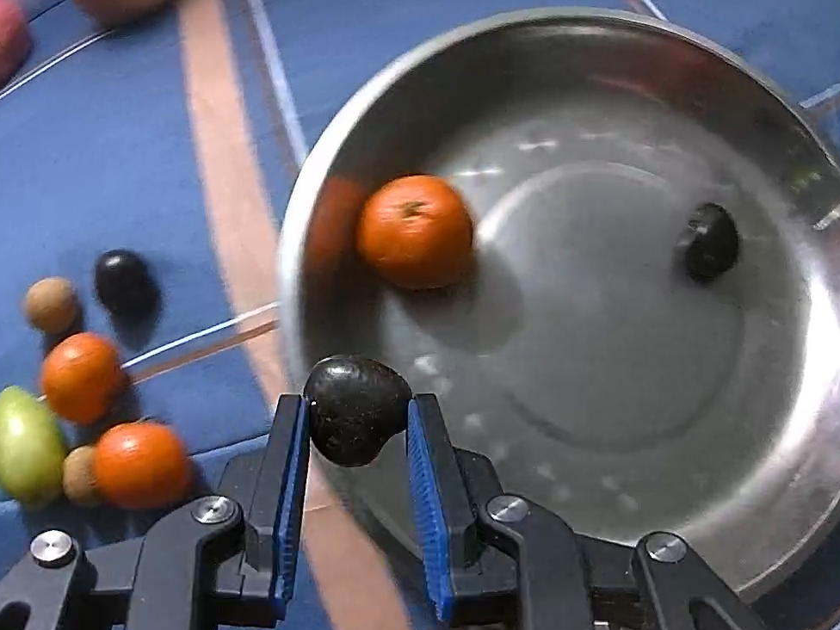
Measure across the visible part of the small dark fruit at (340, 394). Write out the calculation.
Physical span ≈ 2.5 cm
Endpoints: (313, 367), (386, 441)
Span in pixels = √((386 - 313)² + (441 - 367)²) = 104 px
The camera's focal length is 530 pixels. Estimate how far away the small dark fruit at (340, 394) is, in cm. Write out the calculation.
Depth = focal length × physical span / span in pixels = 530 × 2.5 / 104 = 12.7 cm
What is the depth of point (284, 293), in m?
0.17
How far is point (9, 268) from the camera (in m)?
0.24
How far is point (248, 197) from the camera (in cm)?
22.0
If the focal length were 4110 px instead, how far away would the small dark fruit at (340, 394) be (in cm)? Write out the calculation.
Depth = focal length × physical span / span in pixels = 4110 × 2.5 / 104 = 98.8 cm
